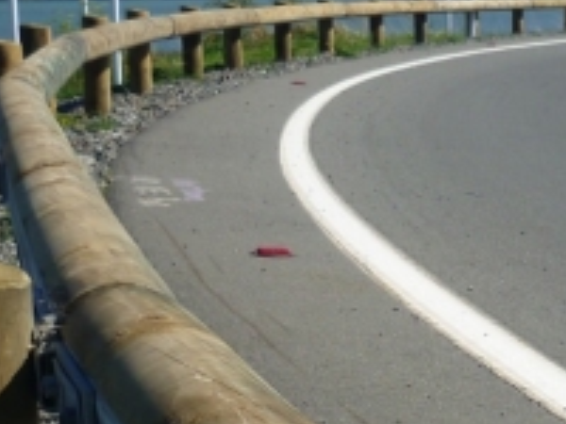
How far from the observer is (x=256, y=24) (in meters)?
19.6

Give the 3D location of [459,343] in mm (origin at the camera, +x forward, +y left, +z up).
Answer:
(6698, -669, -501)

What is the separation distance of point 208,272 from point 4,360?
4.80 m

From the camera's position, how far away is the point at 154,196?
32.8 ft

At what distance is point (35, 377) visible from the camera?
3309 millimetres

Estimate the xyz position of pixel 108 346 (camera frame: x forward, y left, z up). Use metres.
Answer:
(3.10, 0.30, -0.23)

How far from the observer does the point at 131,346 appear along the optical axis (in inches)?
119

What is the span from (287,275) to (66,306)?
445 cm

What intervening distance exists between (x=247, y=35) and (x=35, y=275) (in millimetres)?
24605

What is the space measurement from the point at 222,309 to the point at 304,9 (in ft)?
46.2

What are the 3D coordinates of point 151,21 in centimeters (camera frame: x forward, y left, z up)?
(1554, 113, 165)

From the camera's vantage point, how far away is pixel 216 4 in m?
25.4

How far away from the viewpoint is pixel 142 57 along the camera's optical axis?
1596 cm

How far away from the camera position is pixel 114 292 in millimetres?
3413

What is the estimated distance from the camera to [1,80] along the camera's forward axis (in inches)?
288

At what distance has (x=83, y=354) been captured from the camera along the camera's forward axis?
319 cm
